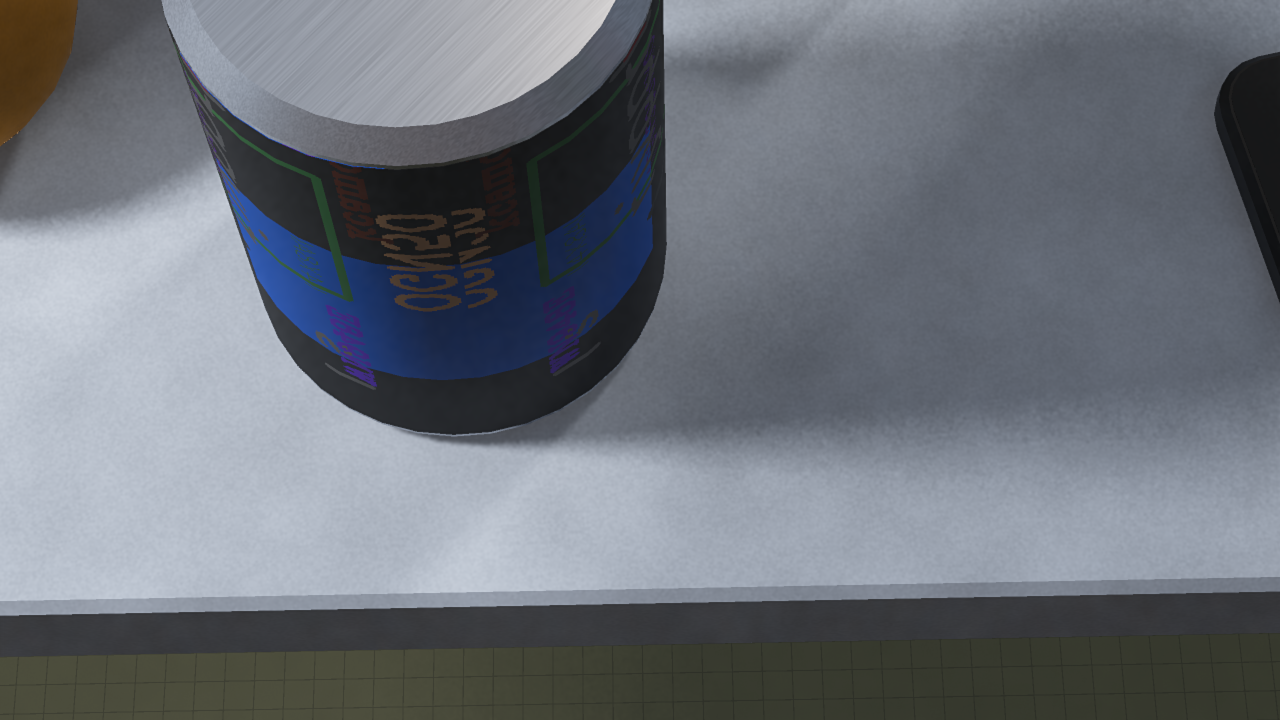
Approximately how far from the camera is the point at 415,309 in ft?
1.381

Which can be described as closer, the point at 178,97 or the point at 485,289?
the point at 485,289

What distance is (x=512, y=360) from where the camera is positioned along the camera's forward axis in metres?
0.444

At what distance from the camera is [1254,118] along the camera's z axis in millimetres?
488

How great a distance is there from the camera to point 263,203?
40.6cm

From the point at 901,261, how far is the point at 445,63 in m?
0.134

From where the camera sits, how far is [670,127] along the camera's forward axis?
1.635ft

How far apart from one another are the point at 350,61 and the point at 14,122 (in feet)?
0.384

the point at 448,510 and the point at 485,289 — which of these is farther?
the point at 448,510

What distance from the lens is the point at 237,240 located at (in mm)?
490

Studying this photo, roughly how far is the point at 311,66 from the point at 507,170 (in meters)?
0.031

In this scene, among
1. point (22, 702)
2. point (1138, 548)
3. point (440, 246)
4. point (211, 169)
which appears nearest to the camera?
point (440, 246)

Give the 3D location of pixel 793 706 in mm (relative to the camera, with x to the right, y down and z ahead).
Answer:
(78, 177, 1364)

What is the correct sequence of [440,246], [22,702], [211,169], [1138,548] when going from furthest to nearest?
[22,702]
[211,169]
[1138,548]
[440,246]

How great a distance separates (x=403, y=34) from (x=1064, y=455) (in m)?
0.155

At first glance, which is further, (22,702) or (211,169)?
(22,702)

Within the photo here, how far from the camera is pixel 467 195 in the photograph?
387mm

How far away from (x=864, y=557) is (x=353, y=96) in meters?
0.138

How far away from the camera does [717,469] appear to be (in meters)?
0.471

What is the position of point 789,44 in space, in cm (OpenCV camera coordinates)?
(2.8, -6.0, 50.5)

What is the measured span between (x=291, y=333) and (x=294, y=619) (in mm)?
51

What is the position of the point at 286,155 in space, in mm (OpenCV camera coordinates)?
(-51, -29, 382)

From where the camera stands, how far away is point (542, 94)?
1.238ft
